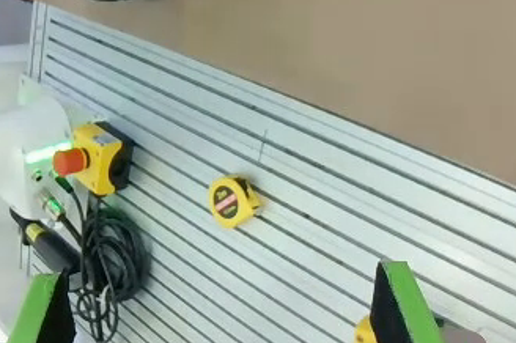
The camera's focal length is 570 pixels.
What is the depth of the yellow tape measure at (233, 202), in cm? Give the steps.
Real size ~ 5.9 cm
Edge pixels: (217, 180), (247, 220)
Size in pixels = sqrt((247 - 217)**2 + (220 - 180)**2) = 50 px
Distance = focal length * real size / size in pixels = 570 * 5.9 / 50 = 67.3 cm
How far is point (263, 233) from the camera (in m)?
0.657
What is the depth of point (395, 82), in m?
0.374
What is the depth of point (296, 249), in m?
0.626
